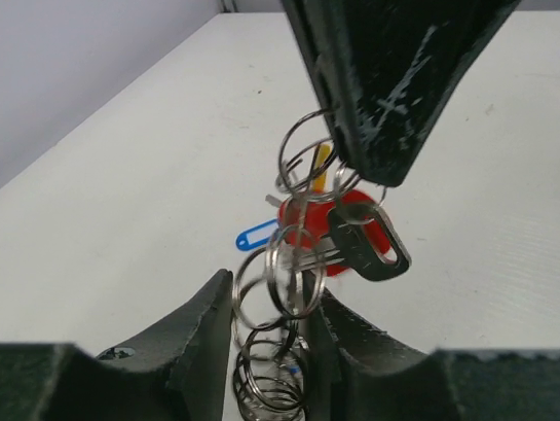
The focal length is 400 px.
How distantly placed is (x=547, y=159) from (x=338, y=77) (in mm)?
338

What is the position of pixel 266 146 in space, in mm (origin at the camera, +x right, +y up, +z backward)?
(-15, 70, -452)

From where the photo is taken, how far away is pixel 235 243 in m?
0.36

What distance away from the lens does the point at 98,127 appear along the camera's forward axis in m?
0.59

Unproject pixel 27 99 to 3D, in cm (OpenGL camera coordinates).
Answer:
(-36.0, 15.8, -56.4)

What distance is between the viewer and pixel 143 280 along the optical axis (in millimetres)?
361

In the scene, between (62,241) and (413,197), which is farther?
(62,241)

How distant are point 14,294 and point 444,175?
0.43 metres

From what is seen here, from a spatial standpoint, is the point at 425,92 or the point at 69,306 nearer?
the point at 425,92

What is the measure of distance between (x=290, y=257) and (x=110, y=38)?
657mm

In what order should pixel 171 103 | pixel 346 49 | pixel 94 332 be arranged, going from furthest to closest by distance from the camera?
pixel 171 103
pixel 94 332
pixel 346 49

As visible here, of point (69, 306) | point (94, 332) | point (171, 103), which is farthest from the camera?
point (171, 103)

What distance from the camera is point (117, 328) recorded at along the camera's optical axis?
33.0cm

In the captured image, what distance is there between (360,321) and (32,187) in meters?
0.55

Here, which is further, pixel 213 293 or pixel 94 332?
pixel 94 332

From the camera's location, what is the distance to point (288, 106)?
49.6 cm

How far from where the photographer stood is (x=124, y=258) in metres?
0.39

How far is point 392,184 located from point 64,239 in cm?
42.2

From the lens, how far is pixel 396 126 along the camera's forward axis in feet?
0.30

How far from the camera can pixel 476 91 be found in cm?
42.8

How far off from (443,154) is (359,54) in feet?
1.07

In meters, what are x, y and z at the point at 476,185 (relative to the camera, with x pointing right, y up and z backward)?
(0.165, 0.021, -0.344)

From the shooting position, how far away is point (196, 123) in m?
0.52
